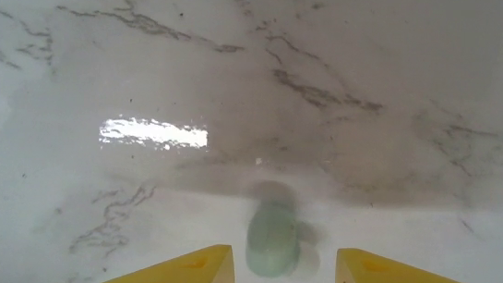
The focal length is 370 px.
<question>How wide is the loose earbud where the fingers would close on it?</question>
<answer>I'd estimate 0.016 metres.</answer>
<question>What's the camera's distance to the loose earbud?</question>
<answer>0.104 metres from the camera.</answer>
<question>Along the viewing direction, how far away is the table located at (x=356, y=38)?</question>
<answer>That's 0.089 metres.</answer>
<question>I want to know how far the table is from the loose earbud located at (x=271, y=240).</question>
<answer>Just about 0.060 metres.</answer>
